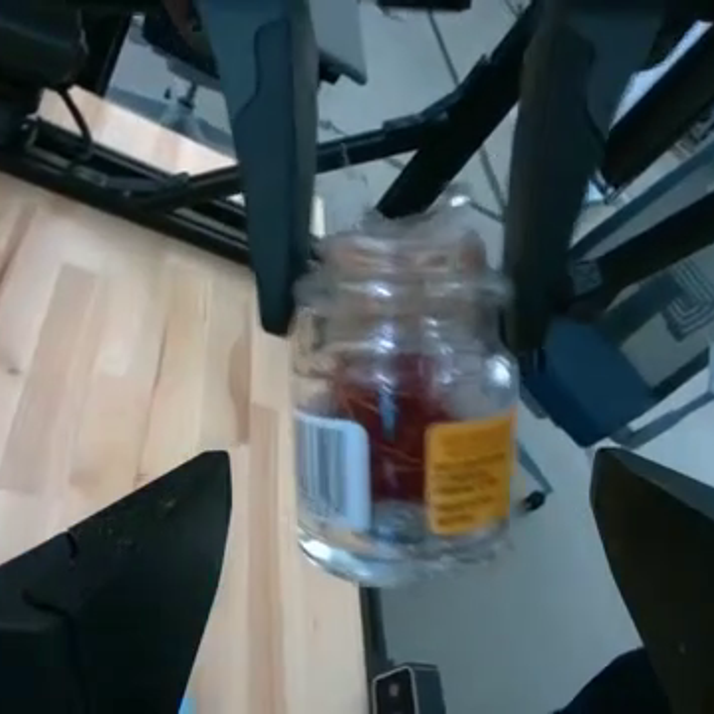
Input: In the wrist camera image, what side-to-side and up-down translation aligns the tool tip with the spice jar at (405, 369)?
Output: left by 0.002 metres; up by 0.019 metres
Input: the depth at the spice jar at (405, 369)?
Output: 0.103 metres
